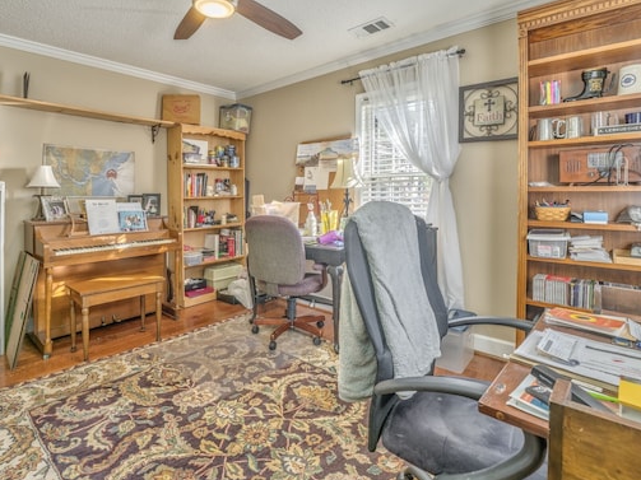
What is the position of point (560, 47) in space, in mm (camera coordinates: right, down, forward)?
(1541, -1245, 2352)

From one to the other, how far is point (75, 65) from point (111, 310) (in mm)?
2258

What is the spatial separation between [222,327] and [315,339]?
2.93ft

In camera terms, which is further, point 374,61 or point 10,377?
point 374,61

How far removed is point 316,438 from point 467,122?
2367 mm

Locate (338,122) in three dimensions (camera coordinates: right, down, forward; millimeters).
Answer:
(167, -1150, 3492)

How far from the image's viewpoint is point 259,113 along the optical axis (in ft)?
13.9

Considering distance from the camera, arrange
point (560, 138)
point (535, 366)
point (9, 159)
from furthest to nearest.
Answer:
point (9, 159), point (560, 138), point (535, 366)

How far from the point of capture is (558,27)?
222 centimetres

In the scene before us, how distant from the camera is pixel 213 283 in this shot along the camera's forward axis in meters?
4.01

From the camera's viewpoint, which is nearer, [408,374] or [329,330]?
[408,374]

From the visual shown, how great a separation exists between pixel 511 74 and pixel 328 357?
2.39 metres

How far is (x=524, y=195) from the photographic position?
2.28 metres

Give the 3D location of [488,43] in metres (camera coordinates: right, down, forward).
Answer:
(1.21, -1.42, 2.61)

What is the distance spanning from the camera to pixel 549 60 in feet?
7.23

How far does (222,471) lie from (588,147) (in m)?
2.72

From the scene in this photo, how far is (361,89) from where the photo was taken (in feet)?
10.8

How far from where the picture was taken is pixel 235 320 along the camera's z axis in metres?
3.39

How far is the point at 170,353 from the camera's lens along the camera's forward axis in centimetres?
267

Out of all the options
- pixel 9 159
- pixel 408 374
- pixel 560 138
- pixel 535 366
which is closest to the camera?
pixel 535 366

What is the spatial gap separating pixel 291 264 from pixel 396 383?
1733mm

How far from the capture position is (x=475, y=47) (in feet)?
8.74
